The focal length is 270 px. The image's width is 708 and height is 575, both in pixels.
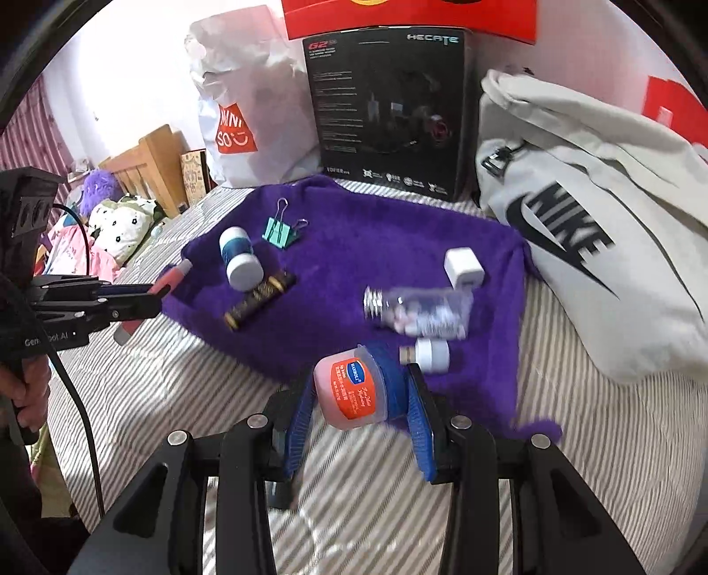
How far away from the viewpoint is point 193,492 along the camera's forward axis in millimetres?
51

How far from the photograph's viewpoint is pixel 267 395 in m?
0.195

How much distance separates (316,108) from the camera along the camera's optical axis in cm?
31.2

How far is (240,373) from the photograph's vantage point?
209mm

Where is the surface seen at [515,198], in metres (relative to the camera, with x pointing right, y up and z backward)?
(0.157, 0.103, -0.228)

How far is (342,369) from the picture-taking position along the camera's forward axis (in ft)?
0.358

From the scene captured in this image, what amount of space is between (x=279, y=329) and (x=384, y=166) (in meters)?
0.261

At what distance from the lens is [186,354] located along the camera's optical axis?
0.730 feet

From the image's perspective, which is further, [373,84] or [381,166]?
[381,166]

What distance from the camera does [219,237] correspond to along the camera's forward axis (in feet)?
0.948

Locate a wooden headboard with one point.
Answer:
(142, 168)

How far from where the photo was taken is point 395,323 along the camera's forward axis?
20.3 cm

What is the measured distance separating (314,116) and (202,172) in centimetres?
52.6

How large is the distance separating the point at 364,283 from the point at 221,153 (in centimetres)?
33.0

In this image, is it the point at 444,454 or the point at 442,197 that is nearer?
the point at 444,454

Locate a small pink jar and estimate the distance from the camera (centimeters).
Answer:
[349,391], 10.3 centimeters

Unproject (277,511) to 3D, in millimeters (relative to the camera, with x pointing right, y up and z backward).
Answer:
(-56, -144, -138)

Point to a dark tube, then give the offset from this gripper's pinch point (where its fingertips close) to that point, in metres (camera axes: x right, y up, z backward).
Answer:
(258,298), offset (-0.094, 0.039, -0.110)

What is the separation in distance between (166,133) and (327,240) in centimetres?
79.3

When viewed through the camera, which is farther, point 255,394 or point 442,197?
point 442,197
